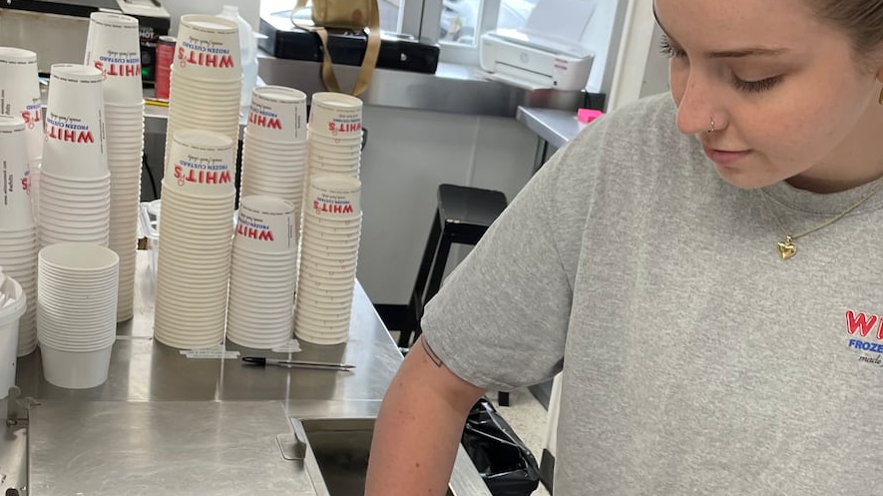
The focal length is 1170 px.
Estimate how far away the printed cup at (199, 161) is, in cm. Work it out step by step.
Edge pixels: (166, 165), (234, 165)
True span ≈ 11.2 cm
Span in pixels = 234 − 166 = 68 px
Distance = focal length × true span ÷ span in pixels = 1170 × 11.2 ÷ 68 = 192.7 cm
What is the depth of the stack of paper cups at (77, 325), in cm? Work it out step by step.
Edge pixels: (78, 243), (75, 389)
True span ≈ 22.5 cm
Span in pixels = √((78 − 75)² + (389 − 243)²) = 146 px
Distance = focal length × true span ÷ span in pixels = 1170 × 22.5 ÷ 146 = 180.3 cm
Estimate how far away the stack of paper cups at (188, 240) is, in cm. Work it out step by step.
Edge pixels: (202, 129), (185, 350)
True span ≈ 36.8 cm
Span in pixels = √((202 − 185)² + (350 − 129)²) = 222 px
Distance = focal length × true span ÷ span in pixels = 1170 × 36.8 ÷ 222 = 193.9 cm
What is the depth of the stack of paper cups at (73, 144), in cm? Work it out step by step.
Edge pixels: (81, 65), (72, 243)
True span ≈ 28.3 cm
Span in pixels = √((81 − 72)² + (243 − 65)²) = 178 px
Distance = focal length × true span ÷ span in pixels = 1170 × 28.3 ÷ 178 = 186.0 cm
